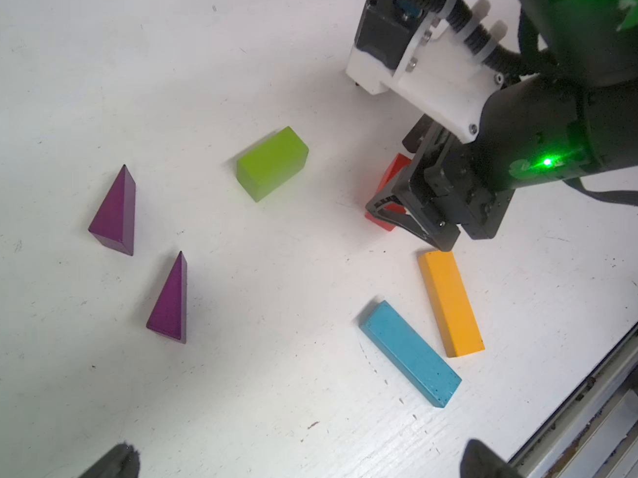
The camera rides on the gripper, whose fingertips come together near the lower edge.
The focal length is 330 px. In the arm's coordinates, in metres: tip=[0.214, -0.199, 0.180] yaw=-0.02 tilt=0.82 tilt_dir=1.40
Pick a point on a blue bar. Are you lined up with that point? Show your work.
Blue bar: at (385, 327)
Spot straight below the gripper: (266, 420)
Error right in the picture: about 0.098 m
Error up in the picture: about 0.068 m
Picture right, in the arm's axes = (cos(yaw), sin(yaw)) = (cos(-0.02), sin(-0.02)) = (1.000, -0.020)
Picture up, in the arm's axes = (-sin(yaw), cos(yaw)) = (0.020, 1.000)
Move = error right * picture right + error up * picture up = 0.098 * (1.000, -0.020) + 0.068 * (0.020, 1.000) = (0.099, 0.066) m
Target = tip + move = (0.214, -0.199) + (0.099, 0.066) = (0.313, -0.133) m
Distance to move = sqrt(0.099^2 + 0.066^2) = 0.119 m
Lined up (within 0.02 m)? 0.119 >= 0.02, so no
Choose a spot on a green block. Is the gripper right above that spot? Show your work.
Green block: at (274, 160)
Spot straight below the gripper: (266, 420)
Error right in the picture: about -0.001 m
Error up in the picture: about 0.198 m
Picture right, in the arm's axes = (cos(yaw), sin(yaw)) = (cos(-0.02), sin(-0.02)) = (1.000, -0.020)
Picture up, in the arm's axes = (-sin(yaw), cos(yaw)) = (0.020, 1.000)
Move = error right * picture right + error up * picture up = -0.001 * (1.000, -0.020) + 0.198 * (0.020, 1.000) = (0.003, 0.198) m
Target = tip + move = (0.214, -0.199) + (0.003, 0.198) = (0.217, -0.001) m
Distance to move = sqrt(0.003^2 + 0.198^2) = 0.198 m
Lined up (within 0.02 m)? 0.198 >= 0.02, so no
